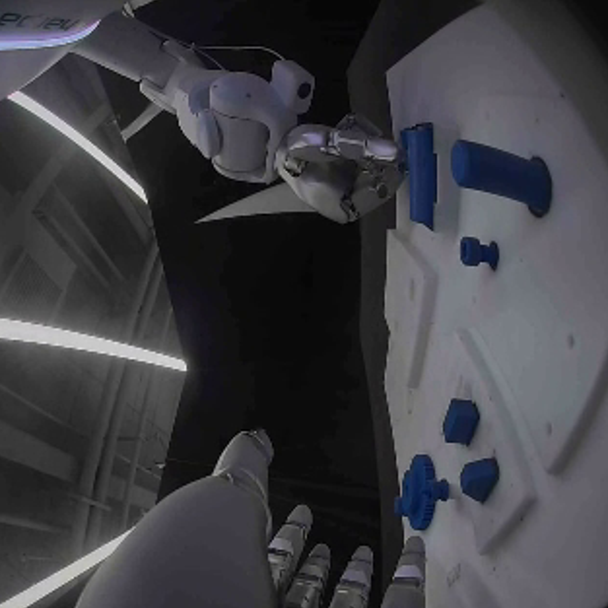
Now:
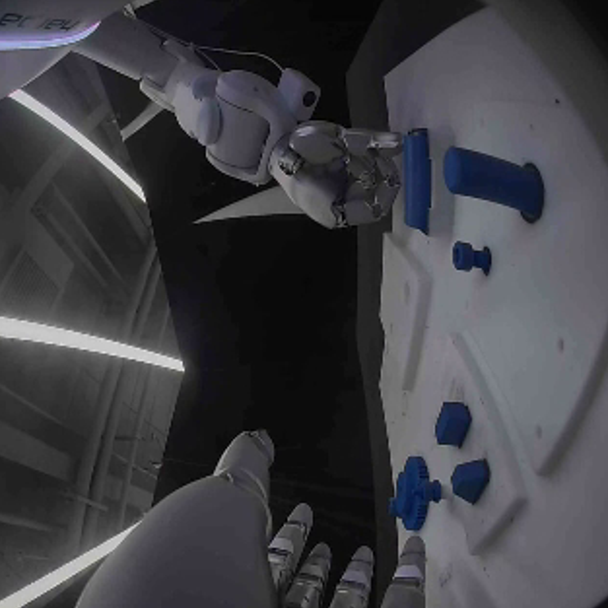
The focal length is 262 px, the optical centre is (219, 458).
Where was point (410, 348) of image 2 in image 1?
[416, 345]
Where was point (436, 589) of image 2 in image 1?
[441, 590]
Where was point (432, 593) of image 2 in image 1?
[435, 593]
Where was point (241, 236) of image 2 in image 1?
[243, 235]
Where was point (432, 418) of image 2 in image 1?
[439, 416]
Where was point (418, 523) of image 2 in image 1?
[424, 523]
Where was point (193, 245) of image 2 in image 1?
[195, 245]
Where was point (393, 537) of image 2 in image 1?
[398, 536]
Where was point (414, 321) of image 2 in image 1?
[420, 318]
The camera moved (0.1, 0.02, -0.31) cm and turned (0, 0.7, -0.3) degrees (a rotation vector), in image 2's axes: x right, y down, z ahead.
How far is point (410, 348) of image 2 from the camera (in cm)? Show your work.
Same point in image 1: (416, 345)
Lens distortion: too large to triangulate
Estimated depth ≈ 21.1 cm
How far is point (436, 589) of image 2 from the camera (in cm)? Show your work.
Same point in image 1: (441, 590)
Lens distortion: too large to triangulate
Estimated depth ≈ 15.7 cm
